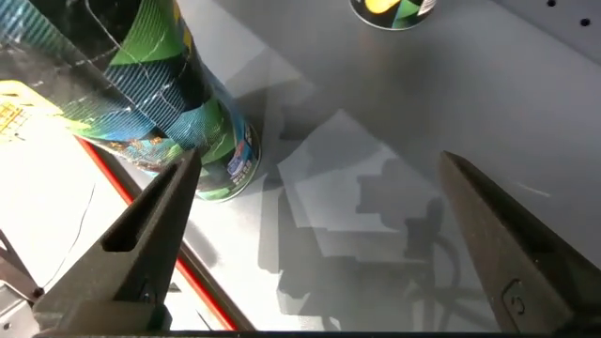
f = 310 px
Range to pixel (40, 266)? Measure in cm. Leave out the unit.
20.8

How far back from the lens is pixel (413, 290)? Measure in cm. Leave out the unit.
18.6

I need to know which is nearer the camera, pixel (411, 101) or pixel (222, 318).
pixel (222, 318)

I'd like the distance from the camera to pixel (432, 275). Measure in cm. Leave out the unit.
18.9

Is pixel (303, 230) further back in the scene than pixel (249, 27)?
no

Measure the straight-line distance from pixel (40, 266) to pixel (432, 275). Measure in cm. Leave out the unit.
25.9

